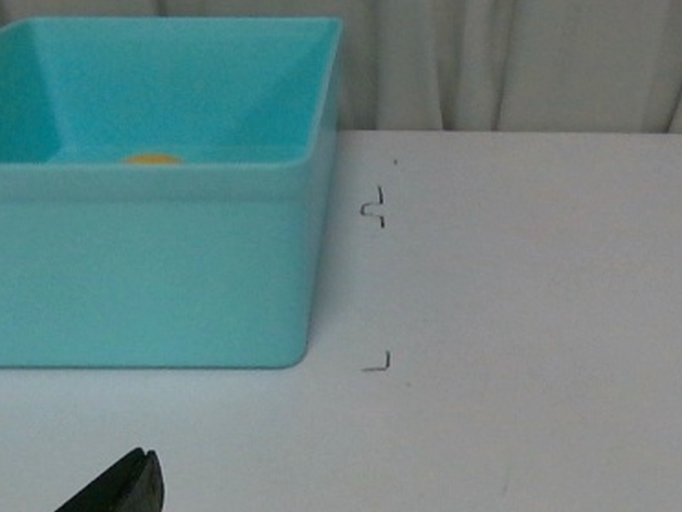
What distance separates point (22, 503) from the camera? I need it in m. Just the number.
0.291

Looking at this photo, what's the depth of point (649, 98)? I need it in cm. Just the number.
59.8

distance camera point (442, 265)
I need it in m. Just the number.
0.453

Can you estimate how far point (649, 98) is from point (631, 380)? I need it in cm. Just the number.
33.4

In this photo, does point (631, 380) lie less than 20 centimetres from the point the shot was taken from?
No

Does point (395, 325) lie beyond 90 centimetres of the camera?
No

